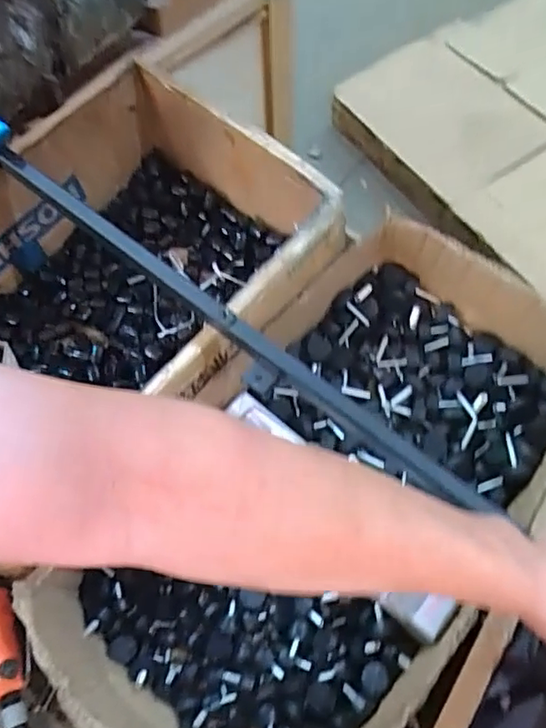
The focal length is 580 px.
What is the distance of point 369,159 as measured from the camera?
6.021ft

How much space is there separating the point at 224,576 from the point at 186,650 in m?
0.325

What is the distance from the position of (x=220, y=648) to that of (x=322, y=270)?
0.412 metres

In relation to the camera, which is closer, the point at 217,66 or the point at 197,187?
the point at 197,187

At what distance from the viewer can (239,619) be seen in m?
0.602

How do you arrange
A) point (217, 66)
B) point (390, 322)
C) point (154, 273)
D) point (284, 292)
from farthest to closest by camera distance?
point (217, 66) > point (390, 322) > point (284, 292) > point (154, 273)

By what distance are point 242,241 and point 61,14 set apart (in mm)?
396

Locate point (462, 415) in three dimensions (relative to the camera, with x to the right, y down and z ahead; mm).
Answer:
(223, 61, 680)

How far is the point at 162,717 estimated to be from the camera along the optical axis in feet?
1.795

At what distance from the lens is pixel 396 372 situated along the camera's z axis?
2.370ft

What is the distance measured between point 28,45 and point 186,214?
30.9cm

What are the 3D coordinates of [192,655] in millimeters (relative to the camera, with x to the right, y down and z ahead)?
(-83, 301, 587)

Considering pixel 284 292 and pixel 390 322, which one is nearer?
pixel 284 292

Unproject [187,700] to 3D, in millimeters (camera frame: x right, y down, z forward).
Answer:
(-84, 331, 556)

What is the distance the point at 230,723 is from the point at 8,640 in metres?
0.263

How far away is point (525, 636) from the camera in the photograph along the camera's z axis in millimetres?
446

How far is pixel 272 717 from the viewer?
1.803 ft

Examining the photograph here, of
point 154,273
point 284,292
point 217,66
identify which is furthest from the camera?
point 217,66

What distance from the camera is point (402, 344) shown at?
0.726m

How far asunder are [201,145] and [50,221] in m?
0.222

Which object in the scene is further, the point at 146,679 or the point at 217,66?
the point at 217,66

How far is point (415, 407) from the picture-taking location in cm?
68.4

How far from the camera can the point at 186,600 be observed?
2.001 feet
